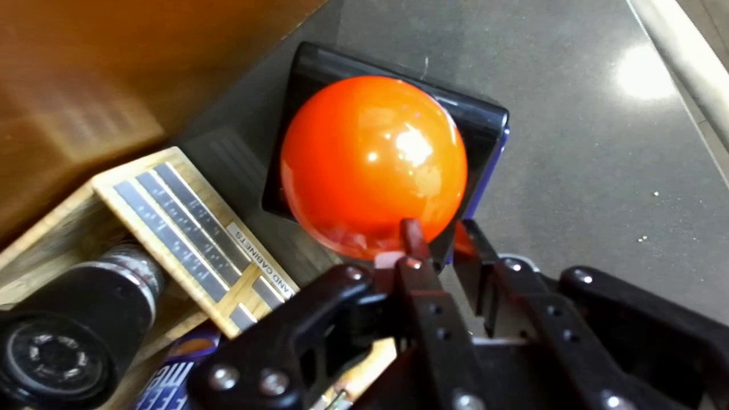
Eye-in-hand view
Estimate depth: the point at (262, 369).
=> about 8.4 centimetres
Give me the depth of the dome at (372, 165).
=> about 16.7 centimetres
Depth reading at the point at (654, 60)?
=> about 24.8 centimetres
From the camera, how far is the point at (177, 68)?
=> about 19.6 centimetres
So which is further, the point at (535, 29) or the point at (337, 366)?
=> the point at (535, 29)
